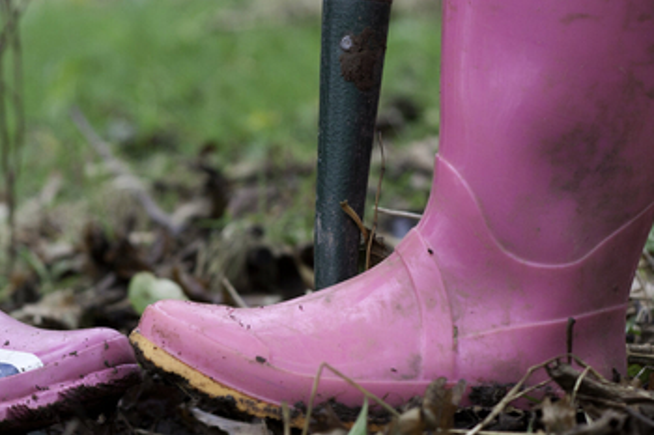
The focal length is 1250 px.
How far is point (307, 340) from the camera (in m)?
0.681
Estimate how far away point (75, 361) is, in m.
0.661
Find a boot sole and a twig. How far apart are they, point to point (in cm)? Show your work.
Boot sole: pixel (206, 383), depth ≈ 67.6 cm
Twig: pixel (376, 196), depth ≈ 70.5 cm
Offset across the image ≈ 14.2 cm
Depth offset = 70.5 - 67.6 = 2.9 cm
Distance = √(offset across the image² + depth offset²) = √(14.2² + 2.9²) = 14.5 cm
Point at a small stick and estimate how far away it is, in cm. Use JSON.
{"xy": [501, 406], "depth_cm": 64.4}
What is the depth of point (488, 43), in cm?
63.8
